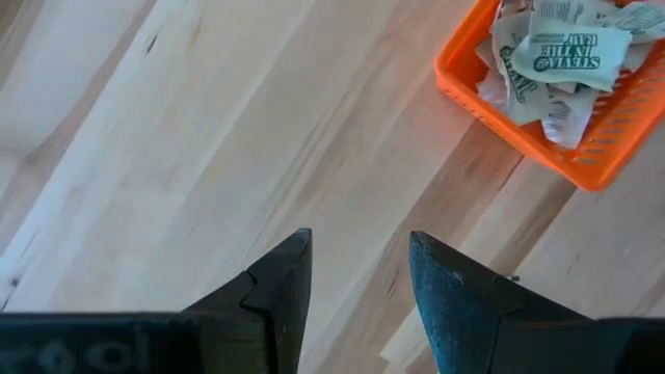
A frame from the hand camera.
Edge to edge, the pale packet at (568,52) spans 3.0 centimetres.
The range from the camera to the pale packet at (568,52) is 18.3 centimetres.
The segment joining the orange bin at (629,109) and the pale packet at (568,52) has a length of 4.8 centimetres.
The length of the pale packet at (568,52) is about 5.6 centimetres.
